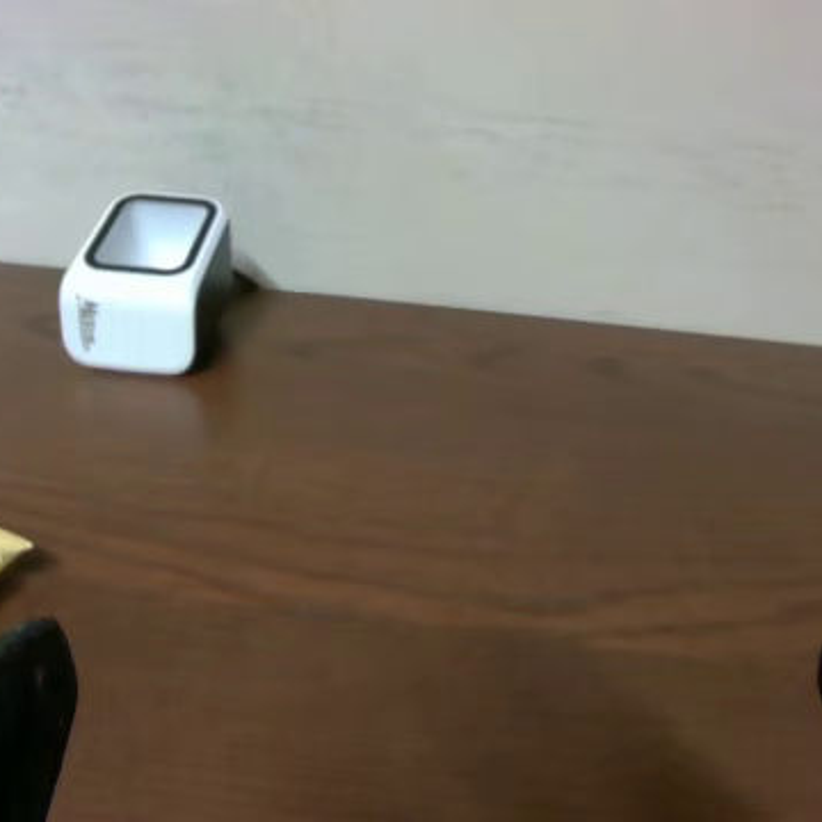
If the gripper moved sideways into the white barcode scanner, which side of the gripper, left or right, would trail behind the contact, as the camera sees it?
Right.
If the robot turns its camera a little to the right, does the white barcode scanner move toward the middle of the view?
No.
